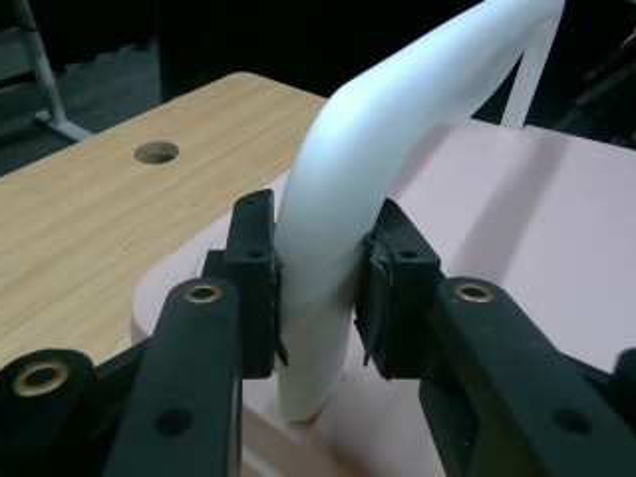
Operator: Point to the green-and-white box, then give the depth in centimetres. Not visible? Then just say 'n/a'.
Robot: n/a
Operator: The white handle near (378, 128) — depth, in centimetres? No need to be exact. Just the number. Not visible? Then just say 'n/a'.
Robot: 9
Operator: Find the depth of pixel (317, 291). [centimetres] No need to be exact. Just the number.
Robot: 9
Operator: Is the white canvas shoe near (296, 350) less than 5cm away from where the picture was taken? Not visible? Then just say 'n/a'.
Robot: n/a
